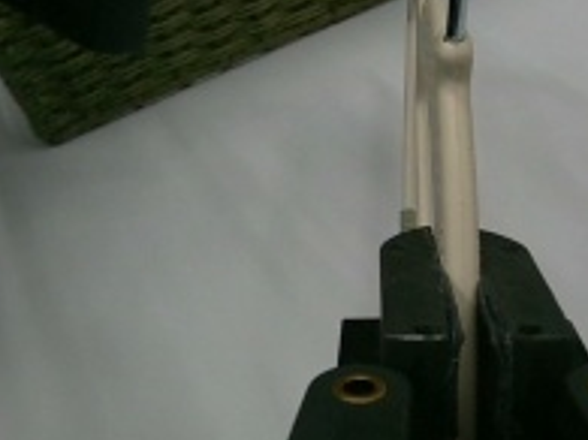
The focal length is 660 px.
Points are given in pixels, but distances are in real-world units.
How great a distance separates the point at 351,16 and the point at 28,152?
0.205 meters

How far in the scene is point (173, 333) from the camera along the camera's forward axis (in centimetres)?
27.0

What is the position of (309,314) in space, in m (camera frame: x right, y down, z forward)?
(0.007, 0.038, 0.260)

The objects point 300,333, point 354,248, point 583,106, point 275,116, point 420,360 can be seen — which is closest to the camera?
point 420,360

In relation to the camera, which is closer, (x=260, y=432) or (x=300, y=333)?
(x=260, y=432)

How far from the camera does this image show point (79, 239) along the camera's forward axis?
32.4 cm

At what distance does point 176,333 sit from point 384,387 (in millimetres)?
210

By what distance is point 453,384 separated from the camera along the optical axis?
0.250ft

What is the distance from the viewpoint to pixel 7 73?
14.13 inches

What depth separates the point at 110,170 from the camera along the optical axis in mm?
359

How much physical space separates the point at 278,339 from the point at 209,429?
0.042m

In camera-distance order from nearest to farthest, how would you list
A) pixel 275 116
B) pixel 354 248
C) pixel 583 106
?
pixel 354 248 → pixel 583 106 → pixel 275 116

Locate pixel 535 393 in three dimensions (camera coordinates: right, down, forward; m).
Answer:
(0.028, 0.020, 0.073)

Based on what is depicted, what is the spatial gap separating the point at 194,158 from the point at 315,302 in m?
0.123

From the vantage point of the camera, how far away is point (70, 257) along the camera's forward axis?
317 mm

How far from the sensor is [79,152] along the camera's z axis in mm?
377

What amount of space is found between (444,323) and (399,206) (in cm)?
21.7

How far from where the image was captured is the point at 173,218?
320mm

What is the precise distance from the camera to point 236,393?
0.243 m

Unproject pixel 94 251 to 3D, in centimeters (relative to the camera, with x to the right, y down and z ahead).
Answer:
(-8.9, 1.5, 31.6)

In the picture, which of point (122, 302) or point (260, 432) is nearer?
point (260, 432)

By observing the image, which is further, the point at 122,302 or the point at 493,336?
the point at 122,302

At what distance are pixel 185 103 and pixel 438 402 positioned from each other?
1.097ft
